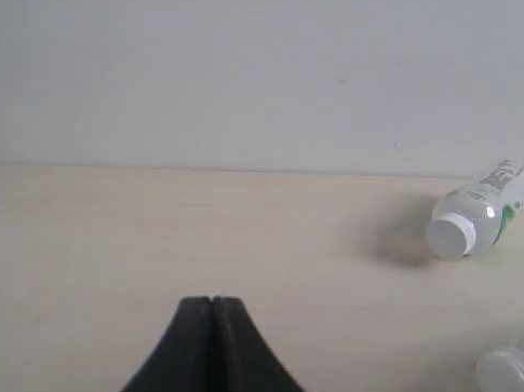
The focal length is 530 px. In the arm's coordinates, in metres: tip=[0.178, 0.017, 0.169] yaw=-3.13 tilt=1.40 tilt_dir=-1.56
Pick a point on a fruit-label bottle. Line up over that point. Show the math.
Fruit-label bottle: at (515, 378)
Spot straight below the gripper: below the picture
Error right in the picture: about 0.186 m
Error up in the picture: about 0.139 m
Picture right, in the arm's axes = (cos(yaw), sin(yaw)) = (cos(-3.13), sin(-3.13)) = (-1.000, -0.012)
Picture up, in the arm's axes = (-sin(yaw), cos(yaw)) = (0.012, -1.000)
Move = error right * picture right + error up * picture up = 0.186 * (-1.000, -0.012) + 0.139 * (0.012, -1.000) = (-0.184, -0.141) m
New position = tip + move = (0.178, 0.017) + (-0.184, -0.141) = (-0.006, -0.124) m
Distance to move = sqrt((-0.184)^2 + (-0.141)^2) = 0.232 m
Lined up before the move (within 0.02 m)? 0.232 >= 0.02, so no
